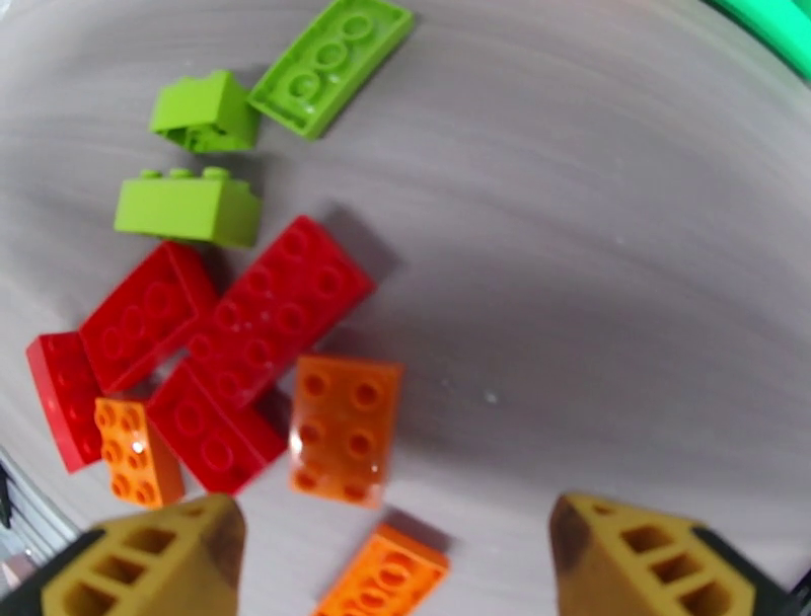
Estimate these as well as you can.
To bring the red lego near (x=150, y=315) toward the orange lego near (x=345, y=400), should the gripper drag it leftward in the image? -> no
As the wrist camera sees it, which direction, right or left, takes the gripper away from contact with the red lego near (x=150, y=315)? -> right
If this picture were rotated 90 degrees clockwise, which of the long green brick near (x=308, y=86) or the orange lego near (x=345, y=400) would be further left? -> the orange lego
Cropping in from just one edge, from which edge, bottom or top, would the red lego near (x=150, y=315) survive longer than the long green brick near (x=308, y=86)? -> top
